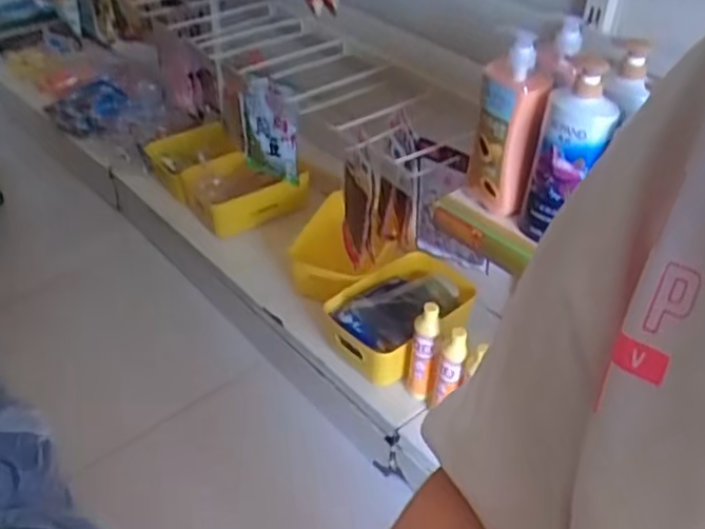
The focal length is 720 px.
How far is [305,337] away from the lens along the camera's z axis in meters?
1.539

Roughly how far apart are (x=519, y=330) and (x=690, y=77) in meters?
0.131

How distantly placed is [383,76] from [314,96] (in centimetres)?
20.7

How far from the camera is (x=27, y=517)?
3.098ft

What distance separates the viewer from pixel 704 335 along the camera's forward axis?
213 mm

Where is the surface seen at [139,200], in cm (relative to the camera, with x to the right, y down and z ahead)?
(-61.7, -18.5, 209.2)

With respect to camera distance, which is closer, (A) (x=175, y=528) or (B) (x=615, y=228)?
(B) (x=615, y=228)

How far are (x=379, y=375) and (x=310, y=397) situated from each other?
0.498 feet

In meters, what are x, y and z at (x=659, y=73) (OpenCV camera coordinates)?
(0.398, -0.248, 0.937)

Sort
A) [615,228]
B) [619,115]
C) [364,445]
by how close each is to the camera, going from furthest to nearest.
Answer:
[364,445] > [619,115] > [615,228]

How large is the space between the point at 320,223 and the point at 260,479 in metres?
0.652

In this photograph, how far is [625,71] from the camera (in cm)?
91.6

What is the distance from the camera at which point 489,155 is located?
1.014m

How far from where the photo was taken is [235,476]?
59.40 inches

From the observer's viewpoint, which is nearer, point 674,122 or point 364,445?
point 674,122

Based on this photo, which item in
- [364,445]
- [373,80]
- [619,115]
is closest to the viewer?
[619,115]

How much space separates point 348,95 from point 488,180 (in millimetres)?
681

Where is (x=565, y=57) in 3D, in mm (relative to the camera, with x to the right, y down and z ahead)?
(281, -273, 953)

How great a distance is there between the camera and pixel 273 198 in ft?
6.689

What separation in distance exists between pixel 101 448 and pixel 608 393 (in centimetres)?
139.0

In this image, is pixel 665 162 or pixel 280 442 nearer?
pixel 665 162

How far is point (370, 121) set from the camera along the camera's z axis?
1413mm

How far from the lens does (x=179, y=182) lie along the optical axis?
2.101 m
